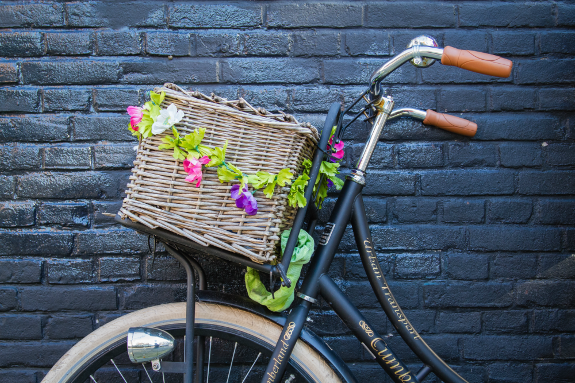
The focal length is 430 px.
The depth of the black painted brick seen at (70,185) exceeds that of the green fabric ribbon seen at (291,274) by 270 mm.
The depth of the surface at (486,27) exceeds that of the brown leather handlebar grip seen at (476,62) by 357 mm.
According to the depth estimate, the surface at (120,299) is 977 mm from the camera.
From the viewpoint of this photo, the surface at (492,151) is 992 mm away.
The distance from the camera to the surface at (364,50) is 988 mm.
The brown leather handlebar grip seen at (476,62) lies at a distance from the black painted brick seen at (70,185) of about 869 mm.
